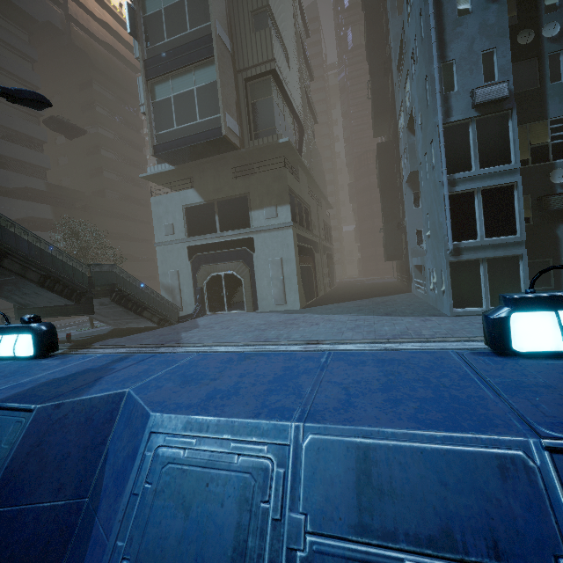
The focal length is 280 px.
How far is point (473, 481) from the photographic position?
1.07 metres

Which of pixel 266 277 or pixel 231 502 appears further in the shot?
pixel 266 277

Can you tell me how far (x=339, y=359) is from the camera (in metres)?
2.26

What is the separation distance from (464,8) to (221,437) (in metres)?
18.0

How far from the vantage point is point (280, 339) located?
11.6 metres

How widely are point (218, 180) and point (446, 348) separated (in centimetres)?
1926

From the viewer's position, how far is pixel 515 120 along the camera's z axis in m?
11.6

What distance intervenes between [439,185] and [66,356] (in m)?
14.3

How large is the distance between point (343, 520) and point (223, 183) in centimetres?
2274

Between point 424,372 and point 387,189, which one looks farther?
point 387,189

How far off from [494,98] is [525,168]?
3.63 m

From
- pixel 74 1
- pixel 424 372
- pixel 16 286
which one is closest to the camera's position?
pixel 424 372

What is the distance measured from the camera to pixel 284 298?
20656mm

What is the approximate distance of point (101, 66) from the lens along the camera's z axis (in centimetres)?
3888

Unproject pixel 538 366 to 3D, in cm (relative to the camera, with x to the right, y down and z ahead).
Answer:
(160, 53, 175)

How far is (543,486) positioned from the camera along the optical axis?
1.01 meters

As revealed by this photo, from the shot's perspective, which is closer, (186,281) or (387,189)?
(186,281)

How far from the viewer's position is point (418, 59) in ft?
48.2

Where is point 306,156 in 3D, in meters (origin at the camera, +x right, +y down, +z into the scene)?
(2.56, -12.80, 28.73)

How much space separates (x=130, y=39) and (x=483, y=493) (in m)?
63.4

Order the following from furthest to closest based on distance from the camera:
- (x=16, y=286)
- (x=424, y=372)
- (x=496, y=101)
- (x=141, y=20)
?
(x=141, y=20), (x=16, y=286), (x=496, y=101), (x=424, y=372)

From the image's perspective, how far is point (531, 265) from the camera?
13.1m

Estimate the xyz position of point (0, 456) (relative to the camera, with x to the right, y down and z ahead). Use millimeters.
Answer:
(-1773, 1107, 1775)
